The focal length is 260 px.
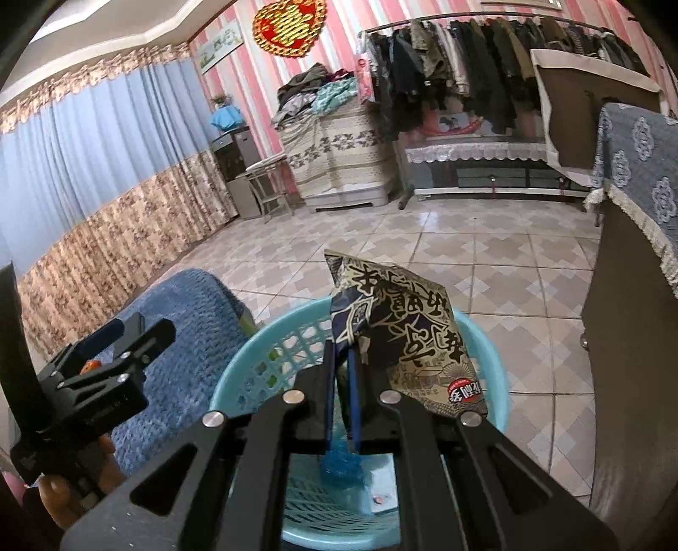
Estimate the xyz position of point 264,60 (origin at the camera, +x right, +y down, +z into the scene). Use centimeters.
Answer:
(-77.0, -219.8, 186.4)

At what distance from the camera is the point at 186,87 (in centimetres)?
206.3

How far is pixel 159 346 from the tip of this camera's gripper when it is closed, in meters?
0.115

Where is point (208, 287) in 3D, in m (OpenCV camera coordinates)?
(-0.259, 0.018, 0.467)

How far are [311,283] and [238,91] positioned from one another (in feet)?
8.153

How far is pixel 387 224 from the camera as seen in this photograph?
5.387ft

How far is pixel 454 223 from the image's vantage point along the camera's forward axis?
1412 mm

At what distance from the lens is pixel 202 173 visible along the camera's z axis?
2.513 metres

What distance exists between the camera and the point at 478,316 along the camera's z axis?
2.697 feet

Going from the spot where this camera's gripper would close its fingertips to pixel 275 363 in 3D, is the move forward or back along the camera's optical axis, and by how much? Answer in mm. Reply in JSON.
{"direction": "forward", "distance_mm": 150}

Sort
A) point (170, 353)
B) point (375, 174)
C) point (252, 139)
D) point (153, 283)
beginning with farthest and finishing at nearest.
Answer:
point (252, 139)
point (153, 283)
point (375, 174)
point (170, 353)

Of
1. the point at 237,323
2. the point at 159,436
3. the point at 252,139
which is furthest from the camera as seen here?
the point at 252,139

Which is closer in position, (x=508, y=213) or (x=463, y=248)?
(x=463, y=248)

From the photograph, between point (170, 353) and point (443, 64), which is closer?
point (170, 353)

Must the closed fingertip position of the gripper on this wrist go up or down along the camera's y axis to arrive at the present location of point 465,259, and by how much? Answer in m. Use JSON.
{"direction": "up", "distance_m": 0.123}

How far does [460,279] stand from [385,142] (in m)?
1.293

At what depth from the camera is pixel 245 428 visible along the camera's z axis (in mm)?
67

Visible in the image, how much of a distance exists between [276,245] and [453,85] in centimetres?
167.8

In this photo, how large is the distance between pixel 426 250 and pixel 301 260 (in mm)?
723

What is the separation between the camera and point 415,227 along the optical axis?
4.920 feet

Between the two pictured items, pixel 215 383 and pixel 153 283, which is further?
pixel 153 283

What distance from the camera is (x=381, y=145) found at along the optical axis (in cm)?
173.8

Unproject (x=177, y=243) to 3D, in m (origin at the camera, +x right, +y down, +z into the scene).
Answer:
(-1.776, -0.374, 2.430)

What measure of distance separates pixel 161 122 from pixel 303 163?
1.799 metres

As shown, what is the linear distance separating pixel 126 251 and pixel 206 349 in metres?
2.541

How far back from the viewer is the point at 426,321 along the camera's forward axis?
0.130 m

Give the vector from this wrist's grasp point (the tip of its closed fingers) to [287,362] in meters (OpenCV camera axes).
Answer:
(-0.065, 0.065, 0.169)
